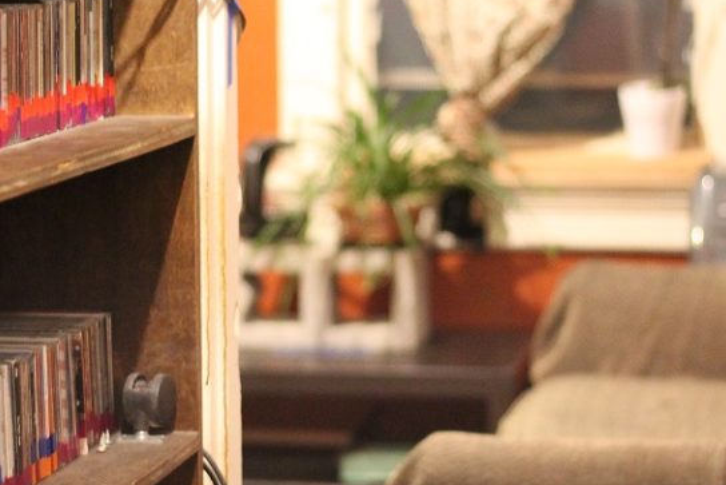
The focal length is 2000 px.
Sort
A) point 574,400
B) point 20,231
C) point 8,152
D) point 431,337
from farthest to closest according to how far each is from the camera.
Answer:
point 431,337 → point 574,400 → point 20,231 → point 8,152

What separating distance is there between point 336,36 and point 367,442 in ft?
3.22

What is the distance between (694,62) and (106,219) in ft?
9.01

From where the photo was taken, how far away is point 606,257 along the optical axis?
482 cm

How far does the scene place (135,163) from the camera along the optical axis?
2278 mm

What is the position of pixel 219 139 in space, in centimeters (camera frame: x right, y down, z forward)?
(-17, -12, 234)

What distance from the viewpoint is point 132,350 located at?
2312 millimetres

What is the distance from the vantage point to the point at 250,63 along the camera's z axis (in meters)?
4.84

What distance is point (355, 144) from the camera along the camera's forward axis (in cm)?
456

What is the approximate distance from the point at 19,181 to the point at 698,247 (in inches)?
109

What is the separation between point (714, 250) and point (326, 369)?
88 centimetres

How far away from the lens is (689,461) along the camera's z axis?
2.85 meters

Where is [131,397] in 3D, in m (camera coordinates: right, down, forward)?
(-0.26, 0.18, 2.27)

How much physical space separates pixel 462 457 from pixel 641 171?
1930 mm

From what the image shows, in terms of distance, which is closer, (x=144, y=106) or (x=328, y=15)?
(x=144, y=106)

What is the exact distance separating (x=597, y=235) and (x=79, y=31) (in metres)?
2.73

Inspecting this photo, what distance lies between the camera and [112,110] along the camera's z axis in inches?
90.0

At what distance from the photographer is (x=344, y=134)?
15.1ft

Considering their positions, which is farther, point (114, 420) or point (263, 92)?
point (263, 92)

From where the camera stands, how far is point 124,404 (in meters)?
2.27

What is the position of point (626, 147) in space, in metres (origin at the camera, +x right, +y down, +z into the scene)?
(0.64, -0.23, 4.89)

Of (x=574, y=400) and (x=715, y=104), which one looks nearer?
(x=574, y=400)

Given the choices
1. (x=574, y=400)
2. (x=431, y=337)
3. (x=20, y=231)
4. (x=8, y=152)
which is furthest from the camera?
(x=431, y=337)
